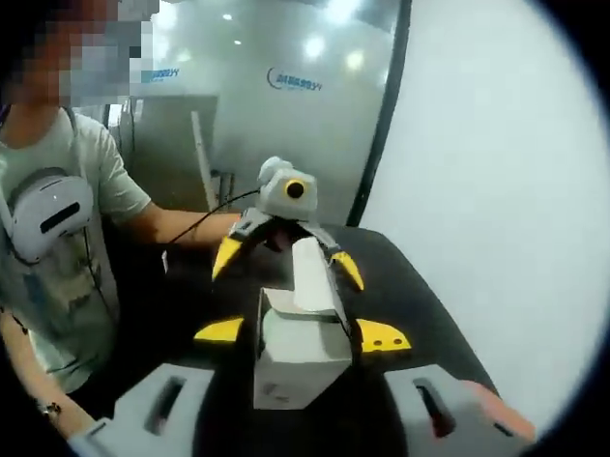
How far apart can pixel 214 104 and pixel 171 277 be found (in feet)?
2.415

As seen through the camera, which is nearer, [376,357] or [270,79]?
[376,357]

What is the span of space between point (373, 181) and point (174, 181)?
3.164ft

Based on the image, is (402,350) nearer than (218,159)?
Yes

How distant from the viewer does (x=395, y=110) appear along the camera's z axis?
0.747 m

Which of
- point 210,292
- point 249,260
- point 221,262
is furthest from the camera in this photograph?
point 249,260

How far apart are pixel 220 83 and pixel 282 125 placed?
34.3 centimetres

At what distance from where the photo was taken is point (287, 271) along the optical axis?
1.505ft

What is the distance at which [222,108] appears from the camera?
714mm

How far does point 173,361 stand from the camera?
5.3 cm

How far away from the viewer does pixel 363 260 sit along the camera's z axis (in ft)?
1.918

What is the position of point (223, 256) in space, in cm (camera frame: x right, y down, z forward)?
(-8.4, 2.9, 20.0)

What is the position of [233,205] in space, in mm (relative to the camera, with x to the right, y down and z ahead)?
(-342, -111, 934)

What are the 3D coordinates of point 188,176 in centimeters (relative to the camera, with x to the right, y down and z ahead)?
(-54.8, -24.7, 83.3)

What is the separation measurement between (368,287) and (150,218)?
52.1cm

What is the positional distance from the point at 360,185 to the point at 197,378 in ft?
3.289

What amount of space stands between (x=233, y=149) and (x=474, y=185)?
90.2 centimetres

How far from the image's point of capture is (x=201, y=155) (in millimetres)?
798

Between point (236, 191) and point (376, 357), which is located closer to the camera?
point (376, 357)

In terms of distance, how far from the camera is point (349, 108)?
0.776 m

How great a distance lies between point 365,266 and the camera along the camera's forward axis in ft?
1.820

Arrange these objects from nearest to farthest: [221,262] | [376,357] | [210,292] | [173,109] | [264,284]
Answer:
[376,357], [221,262], [210,292], [264,284], [173,109]

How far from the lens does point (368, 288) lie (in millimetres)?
470
